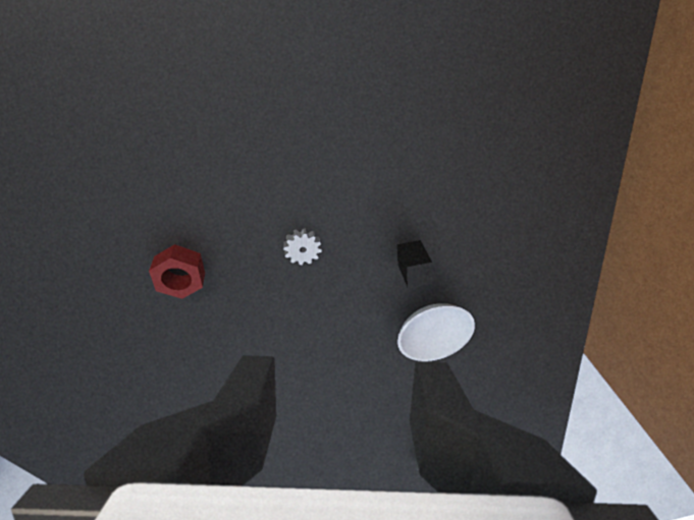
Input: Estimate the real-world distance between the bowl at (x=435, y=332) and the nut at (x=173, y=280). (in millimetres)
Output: approx 282 millimetres
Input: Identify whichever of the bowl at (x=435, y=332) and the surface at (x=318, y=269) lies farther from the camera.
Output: Looks like the bowl at (x=435, y=332).
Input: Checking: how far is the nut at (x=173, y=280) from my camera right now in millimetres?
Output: Around 358 millimetres.
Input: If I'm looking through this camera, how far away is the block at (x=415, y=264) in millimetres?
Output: Maybe 358 millimetres.
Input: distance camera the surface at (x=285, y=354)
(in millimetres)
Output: Maybe 452 millimetres.
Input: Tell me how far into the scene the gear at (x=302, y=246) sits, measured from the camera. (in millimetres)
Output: Maybe 357 millimetres.
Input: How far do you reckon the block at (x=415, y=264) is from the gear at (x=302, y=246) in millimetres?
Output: I'd say 101 millimetres.
